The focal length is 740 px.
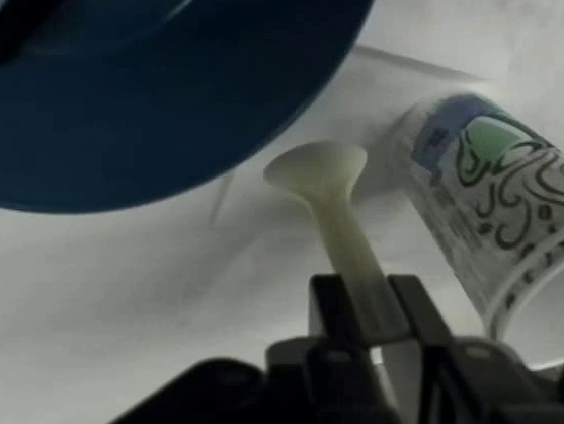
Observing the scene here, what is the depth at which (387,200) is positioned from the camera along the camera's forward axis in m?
0.426

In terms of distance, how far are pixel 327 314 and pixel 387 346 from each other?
0.020 m

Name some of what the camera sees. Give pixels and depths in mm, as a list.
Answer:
- plastic spoon (345,236): 177 mm

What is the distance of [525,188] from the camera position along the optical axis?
324 millimetres

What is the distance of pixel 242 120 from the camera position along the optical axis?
0.275 metres

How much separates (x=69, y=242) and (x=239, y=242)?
0.093m

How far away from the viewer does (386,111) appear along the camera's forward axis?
0.379 metres

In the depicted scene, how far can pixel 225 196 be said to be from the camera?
0.375m

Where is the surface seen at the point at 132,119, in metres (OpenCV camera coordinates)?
(-0.058, -0.036, 0.283)

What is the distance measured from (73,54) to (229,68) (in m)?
0.062

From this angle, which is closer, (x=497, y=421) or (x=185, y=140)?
(x=497, y=421)

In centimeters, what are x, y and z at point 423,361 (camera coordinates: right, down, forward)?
(2.6, 2.8, 13.8)

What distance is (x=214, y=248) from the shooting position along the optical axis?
0.399 meters

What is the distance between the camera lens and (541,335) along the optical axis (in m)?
0.353

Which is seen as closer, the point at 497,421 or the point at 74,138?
the point at 497,421

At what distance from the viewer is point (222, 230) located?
0.392 m

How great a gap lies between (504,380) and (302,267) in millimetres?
319
